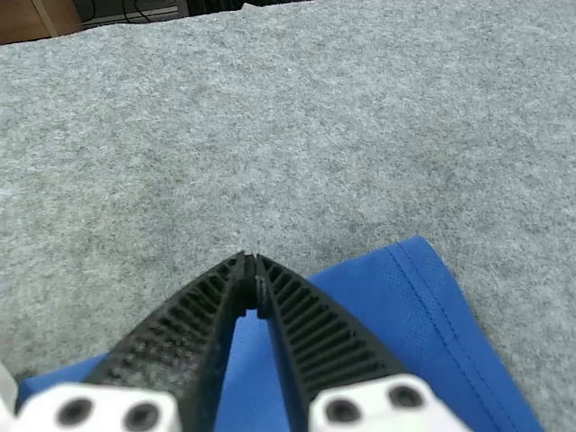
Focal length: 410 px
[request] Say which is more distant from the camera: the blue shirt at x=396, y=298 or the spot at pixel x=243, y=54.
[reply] The spot at pixel x=243, y=54 sits farther back.
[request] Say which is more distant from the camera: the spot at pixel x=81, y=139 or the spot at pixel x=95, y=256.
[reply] The spot at pixel x=81, y=139 sits farther back.
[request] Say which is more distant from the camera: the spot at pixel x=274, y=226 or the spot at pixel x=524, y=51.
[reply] The spot at pixel x=524, y=51 sits farther back.
